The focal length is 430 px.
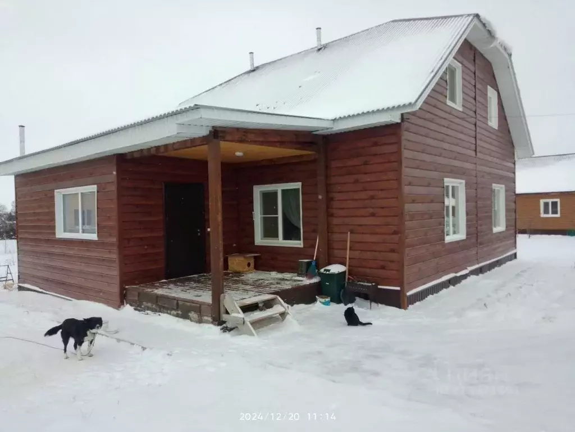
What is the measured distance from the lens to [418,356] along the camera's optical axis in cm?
486

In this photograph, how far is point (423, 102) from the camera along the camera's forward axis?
315 inches

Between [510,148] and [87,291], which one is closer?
[87,291]

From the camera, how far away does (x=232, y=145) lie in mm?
6949

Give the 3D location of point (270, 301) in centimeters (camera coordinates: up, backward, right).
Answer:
(-131, -658, -25)

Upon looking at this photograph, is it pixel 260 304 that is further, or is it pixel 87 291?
pixel 87 291

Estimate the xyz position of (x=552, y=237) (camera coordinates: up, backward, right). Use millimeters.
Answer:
(-1113, -22078, 13656)

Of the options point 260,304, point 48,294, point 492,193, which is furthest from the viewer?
point 492,193

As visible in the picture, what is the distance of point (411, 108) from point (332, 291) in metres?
3.31

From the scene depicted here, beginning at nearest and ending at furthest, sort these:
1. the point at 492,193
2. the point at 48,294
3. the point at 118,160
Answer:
the point at 118,160
the point at 48,294
the point at 492,193

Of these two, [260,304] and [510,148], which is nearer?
[260,304]

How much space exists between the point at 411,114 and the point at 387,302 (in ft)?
10.8

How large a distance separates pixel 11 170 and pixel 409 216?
902 cm

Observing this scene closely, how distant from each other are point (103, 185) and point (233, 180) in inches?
111

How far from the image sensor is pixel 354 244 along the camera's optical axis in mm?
7707

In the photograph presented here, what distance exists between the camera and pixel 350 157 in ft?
25.1

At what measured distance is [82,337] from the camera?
4.96 metres

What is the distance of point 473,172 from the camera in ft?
33.6

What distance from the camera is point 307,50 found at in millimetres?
12953

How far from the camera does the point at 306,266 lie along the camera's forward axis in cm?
823

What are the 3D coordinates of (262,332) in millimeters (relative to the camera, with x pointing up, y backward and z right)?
(-1613, -5938, -346)

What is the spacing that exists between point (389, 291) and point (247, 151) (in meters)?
3.47

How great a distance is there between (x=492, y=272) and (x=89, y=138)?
956 centimetres
